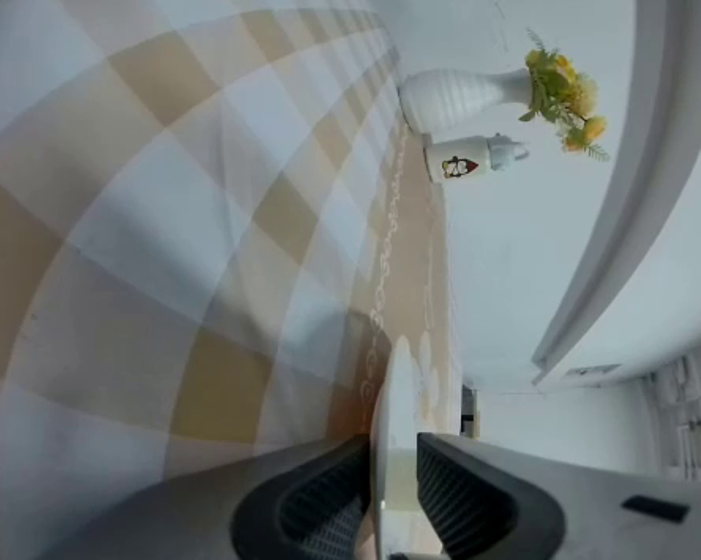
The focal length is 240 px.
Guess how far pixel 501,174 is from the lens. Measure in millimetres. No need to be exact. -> 626 mm
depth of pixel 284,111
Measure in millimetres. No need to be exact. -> 103 mm
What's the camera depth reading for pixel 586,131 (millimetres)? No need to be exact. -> 229 mm
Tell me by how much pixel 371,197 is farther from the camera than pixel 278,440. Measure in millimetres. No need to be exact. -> 110 mm
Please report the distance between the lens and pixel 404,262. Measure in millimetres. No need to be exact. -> 239 mm
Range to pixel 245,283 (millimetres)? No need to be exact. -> 77 mm
